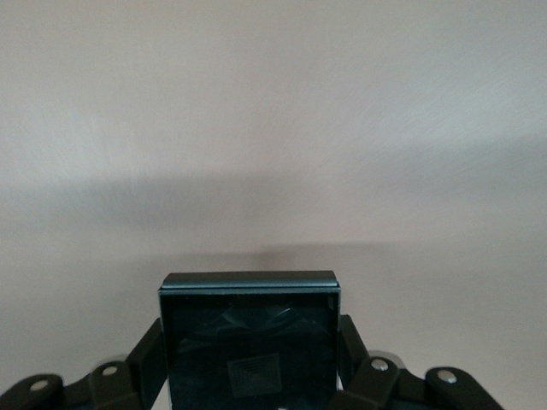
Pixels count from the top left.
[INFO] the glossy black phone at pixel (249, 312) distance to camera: 123 millimeters.
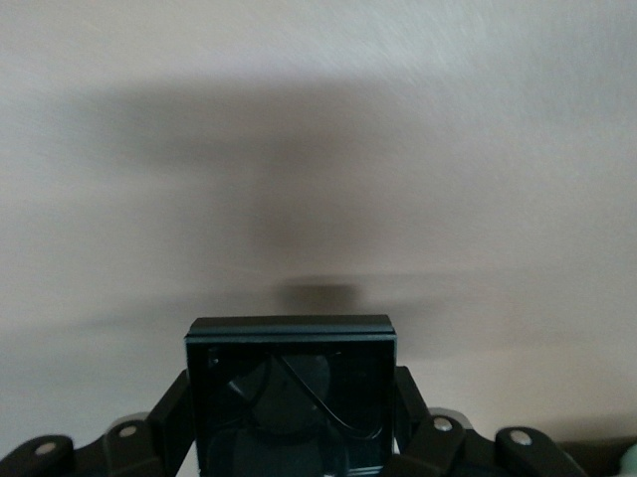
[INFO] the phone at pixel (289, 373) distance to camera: 123 millimeters.
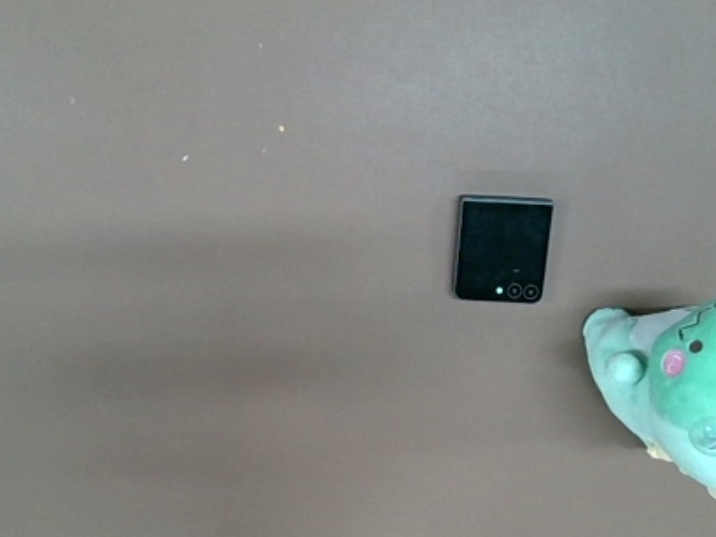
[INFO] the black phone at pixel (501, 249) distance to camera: 542 millimeters.
